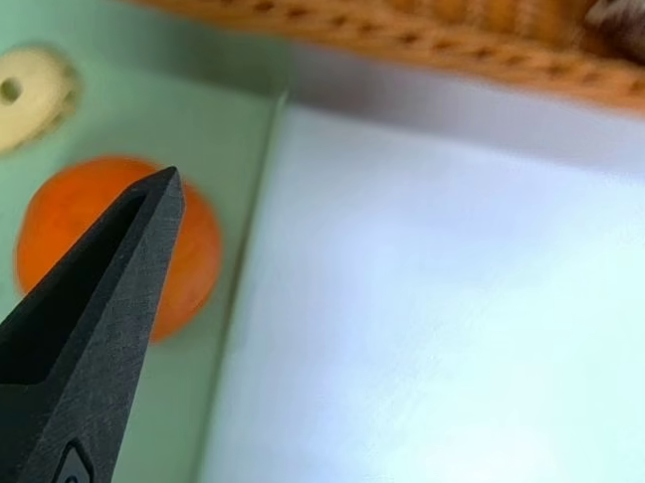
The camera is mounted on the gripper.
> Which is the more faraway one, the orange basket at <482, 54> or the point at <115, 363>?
orange basket at <482, 54>
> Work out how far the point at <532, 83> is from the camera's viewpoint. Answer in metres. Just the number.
0.210
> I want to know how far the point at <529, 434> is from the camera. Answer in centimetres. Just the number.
29.9
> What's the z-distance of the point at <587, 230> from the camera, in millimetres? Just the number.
300
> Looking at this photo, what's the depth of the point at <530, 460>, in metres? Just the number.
0.299
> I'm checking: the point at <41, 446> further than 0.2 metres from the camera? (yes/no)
No
